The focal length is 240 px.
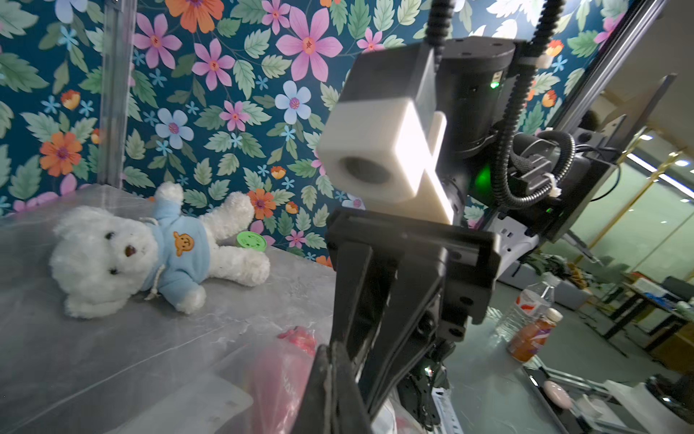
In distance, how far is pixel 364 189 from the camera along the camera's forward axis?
9.8 centimetres

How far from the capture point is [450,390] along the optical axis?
0.502 meters

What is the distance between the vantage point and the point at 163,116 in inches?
22.91

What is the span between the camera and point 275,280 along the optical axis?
56.1 centimetres

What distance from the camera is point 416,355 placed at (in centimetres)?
12.9

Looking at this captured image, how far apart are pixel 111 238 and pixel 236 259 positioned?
7.51 inches

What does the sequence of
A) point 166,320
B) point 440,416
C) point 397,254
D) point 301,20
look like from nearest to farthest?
1. point 397,254
2. point 166,320
3. point 440,416
4. point 301,20

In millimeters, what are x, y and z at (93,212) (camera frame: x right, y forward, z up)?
(-355, 355, 8)

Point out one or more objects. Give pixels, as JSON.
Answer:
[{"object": "bag", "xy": [269, 376]}]

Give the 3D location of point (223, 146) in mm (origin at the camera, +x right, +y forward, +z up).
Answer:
(-284, 617, 171)

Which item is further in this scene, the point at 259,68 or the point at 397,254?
the point at 259,68

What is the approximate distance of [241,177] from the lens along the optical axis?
2.139 ft

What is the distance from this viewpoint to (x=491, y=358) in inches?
26.03

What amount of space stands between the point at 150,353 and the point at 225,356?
9.8 centimetres

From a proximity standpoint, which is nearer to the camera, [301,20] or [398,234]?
[398,234]

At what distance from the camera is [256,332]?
433 mm

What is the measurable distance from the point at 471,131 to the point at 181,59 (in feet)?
2.084

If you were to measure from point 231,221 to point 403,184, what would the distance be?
481 millimetres
